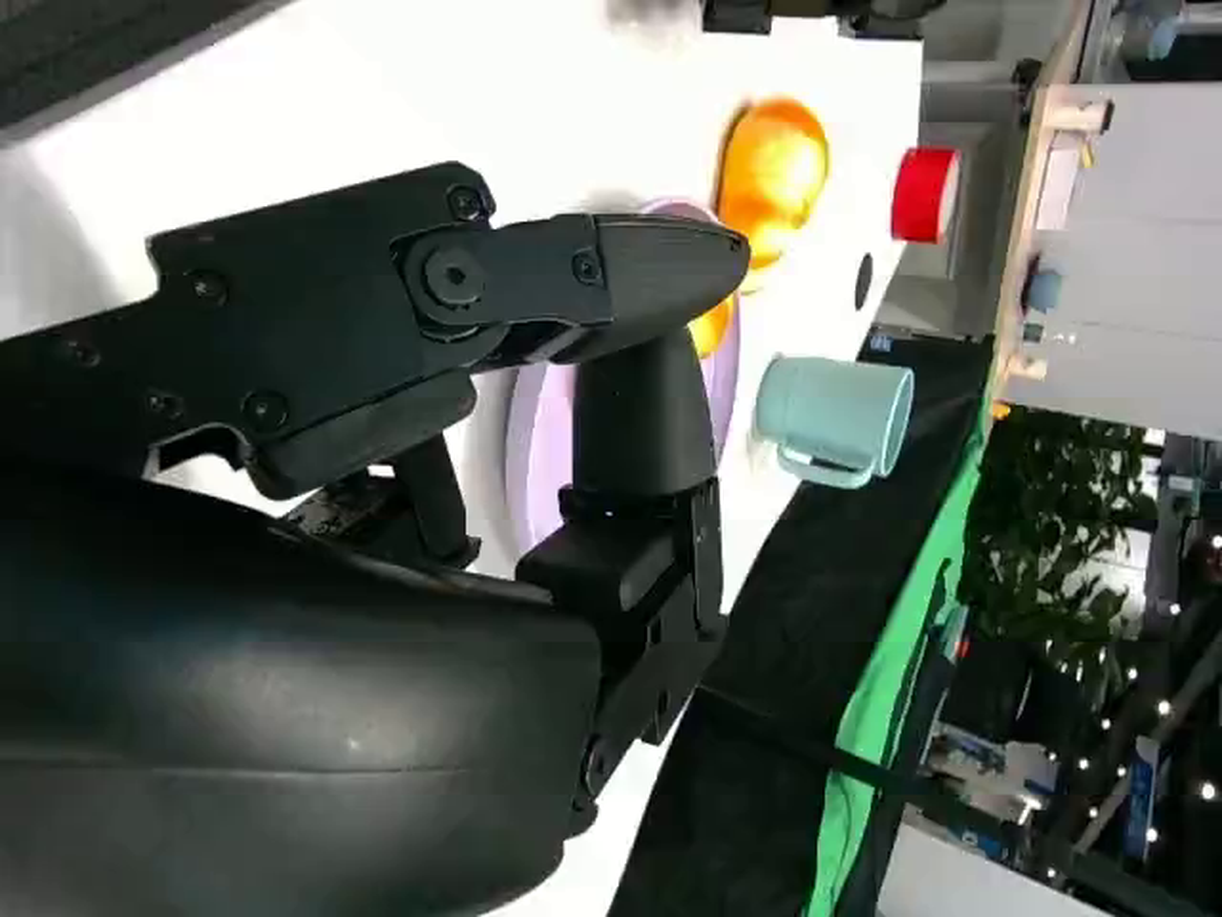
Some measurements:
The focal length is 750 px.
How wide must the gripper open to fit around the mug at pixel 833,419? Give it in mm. 115 mm
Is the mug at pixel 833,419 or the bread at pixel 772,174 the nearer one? the bread
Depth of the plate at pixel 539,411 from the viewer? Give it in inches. 10.7 in
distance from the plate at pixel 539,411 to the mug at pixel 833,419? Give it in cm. 30.5 cm
